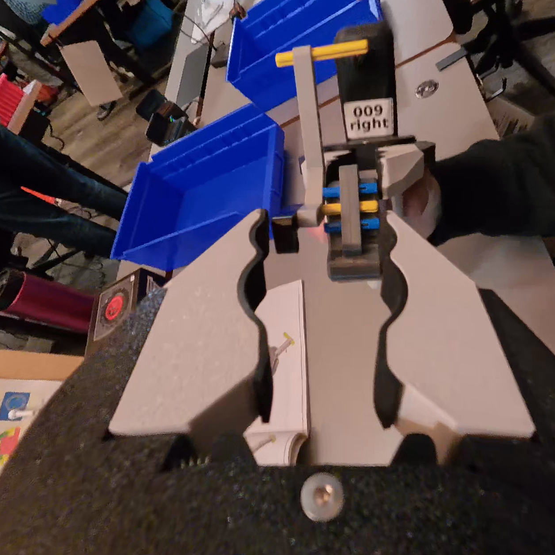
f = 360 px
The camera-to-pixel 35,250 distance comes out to 121.6 in.
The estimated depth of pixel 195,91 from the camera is 38.0 in.
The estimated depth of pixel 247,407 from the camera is 2.9 in.
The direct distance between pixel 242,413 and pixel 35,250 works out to 139.4 in.
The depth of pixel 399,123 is 19.8 in.
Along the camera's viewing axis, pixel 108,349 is 3.3 in out.
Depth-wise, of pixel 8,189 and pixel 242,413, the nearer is pixel 242,413.
